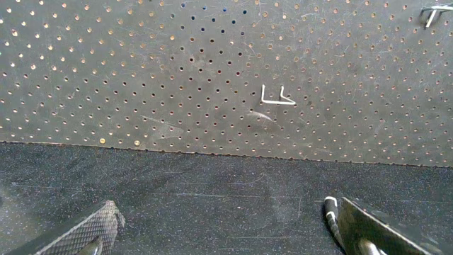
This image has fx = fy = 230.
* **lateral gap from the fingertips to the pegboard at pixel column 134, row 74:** 0.135 m to the left
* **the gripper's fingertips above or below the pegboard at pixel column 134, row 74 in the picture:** below
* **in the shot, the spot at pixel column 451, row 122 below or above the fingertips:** above
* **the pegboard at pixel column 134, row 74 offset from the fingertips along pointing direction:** 0.237 m
